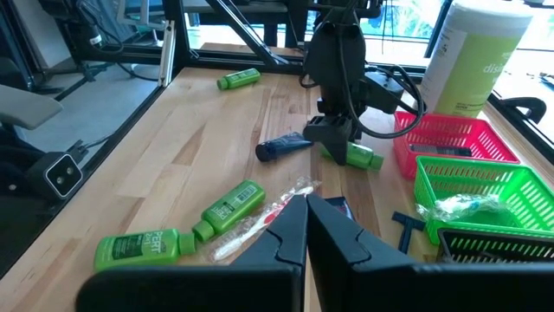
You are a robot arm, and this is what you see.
To get to the green basket seen at x=448, y=177 in this view, which way must the green bottle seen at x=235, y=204 slide, left or right?
right
Moving the green bottle horizontally to reach the black basket seen at x=468, y=246: right or left?
right
Judging by the photo, is the green basket seen at x=448, y=177 more to the left or more to the right than the cap seen at x=202, y=230?
right
To place the green basket seen at x=448, y=177 at the black basket seen at x=468, y=246, would a person move it down or up in the picture?
down
Which direction on screen, down or up, brings the cap seen at x=202, y=230 to the green basket seen at x=448, y=177?
up
Based on the image, is the green bottle more than 57 mm across? Yes or no?
no
